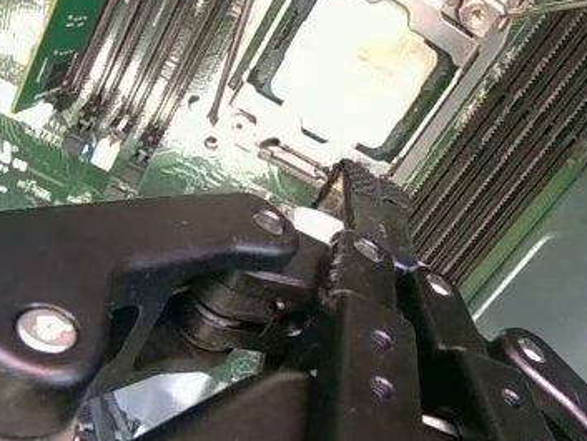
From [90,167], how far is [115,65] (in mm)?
41

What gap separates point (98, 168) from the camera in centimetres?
23.8

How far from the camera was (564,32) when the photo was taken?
21.0 cm

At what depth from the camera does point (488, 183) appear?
23.6cm

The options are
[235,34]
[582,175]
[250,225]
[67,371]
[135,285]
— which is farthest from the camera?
[582,175]

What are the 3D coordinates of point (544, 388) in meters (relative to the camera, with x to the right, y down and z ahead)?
(0.042, 0.028, 0.107)

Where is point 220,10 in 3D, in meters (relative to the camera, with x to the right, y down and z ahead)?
(-0.023, -0.065, 0.209)

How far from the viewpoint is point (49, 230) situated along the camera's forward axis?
0.08m

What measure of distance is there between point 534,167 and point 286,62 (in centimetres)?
9.5

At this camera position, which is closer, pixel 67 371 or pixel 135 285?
pixel 67 371

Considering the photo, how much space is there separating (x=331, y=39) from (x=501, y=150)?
0.235ft

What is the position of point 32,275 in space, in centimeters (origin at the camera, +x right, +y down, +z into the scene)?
(-3.0, 0.6, 7.5)

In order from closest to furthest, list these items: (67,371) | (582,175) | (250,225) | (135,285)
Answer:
(67,371) < (135,285) < (250,225) < (582,175)

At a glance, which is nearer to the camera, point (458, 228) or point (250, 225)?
point (250, 225)

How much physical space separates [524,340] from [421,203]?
124mm

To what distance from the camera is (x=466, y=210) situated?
0.24 m

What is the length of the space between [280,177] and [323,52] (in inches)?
1.93

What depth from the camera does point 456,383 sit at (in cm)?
9.5

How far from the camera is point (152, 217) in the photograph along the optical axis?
0.10 meters

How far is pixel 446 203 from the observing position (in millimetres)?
238

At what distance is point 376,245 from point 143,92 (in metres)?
0.12

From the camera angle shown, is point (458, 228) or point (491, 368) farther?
point (458, 228)

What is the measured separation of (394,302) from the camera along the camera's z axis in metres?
0.11
